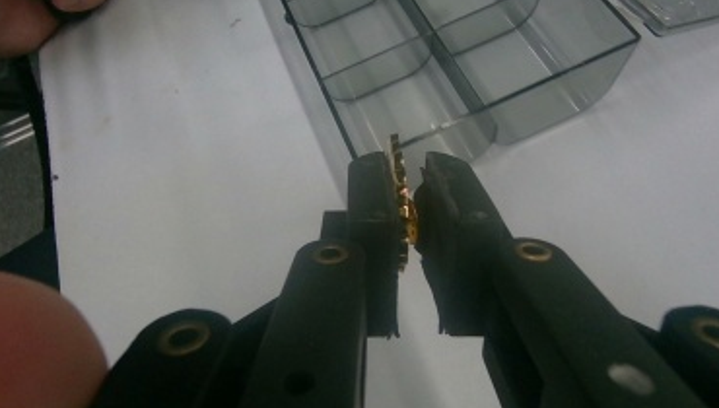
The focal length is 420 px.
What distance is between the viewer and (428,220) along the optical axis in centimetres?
9.3

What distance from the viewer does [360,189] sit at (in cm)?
9.2

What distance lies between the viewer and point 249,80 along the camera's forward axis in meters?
0.245

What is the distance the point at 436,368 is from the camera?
0.560 feet

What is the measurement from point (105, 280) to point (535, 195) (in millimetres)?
212

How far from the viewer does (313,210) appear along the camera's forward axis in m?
0.206

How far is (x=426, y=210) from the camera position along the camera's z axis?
0.095 meters

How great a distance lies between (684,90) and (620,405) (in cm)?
21.0

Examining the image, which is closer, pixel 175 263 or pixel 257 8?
pixel 175 263

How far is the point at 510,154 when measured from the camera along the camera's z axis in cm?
19.8

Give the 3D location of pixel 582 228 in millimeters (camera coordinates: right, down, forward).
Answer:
(97, 10, 180)

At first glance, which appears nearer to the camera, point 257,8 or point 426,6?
point 426,6

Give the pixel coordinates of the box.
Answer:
(469, 67)

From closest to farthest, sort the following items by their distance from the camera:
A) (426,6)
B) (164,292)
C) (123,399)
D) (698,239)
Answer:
(123,399) → (698,239) → (164,292) → (426,6)

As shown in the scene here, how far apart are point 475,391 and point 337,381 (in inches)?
5.31

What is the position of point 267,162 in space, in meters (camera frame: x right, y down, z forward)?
(-0.048, -0.022, 0.222)

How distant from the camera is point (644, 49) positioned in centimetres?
20.5

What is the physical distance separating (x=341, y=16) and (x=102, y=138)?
157mm
